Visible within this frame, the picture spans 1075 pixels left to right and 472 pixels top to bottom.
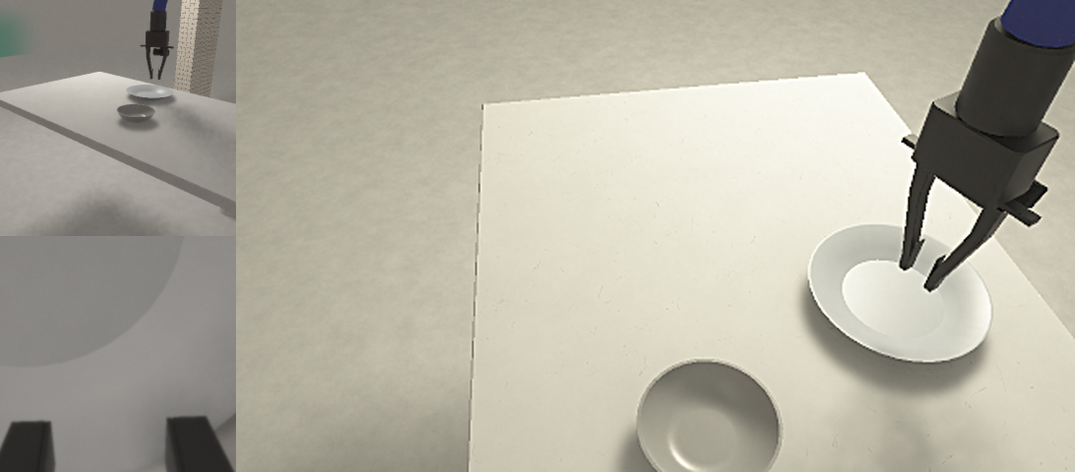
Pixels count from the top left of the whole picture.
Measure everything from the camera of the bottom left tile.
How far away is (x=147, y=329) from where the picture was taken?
0.590 feet

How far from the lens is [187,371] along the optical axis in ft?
0.586

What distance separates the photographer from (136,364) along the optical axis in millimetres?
183

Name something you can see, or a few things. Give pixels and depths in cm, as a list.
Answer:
- plate [37, 309]: 17.6 cm

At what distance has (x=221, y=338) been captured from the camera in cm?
17.2

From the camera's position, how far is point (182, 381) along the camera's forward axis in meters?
0.180

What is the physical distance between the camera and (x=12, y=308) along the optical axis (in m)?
0.175

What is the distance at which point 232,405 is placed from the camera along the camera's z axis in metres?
0.175
